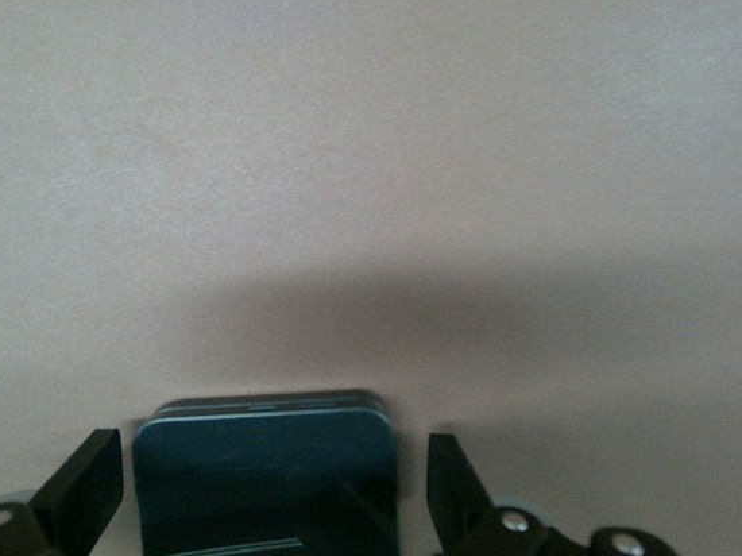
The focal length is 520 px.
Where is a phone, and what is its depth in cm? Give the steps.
Location: (273, 486)
Opposite edges: (137, 490), (396, 483)
Size in pixels = sqrt((396 - 137)**2 + (490 - 483)**2) = 259 px
Real size ~ 7.3 cm
Distance = focal length * real size / size in pixels = 520 * 7.3 / 259 = 14.7 cm
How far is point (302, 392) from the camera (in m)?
0.16
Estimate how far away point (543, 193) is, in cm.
15.2
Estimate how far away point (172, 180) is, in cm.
15.6
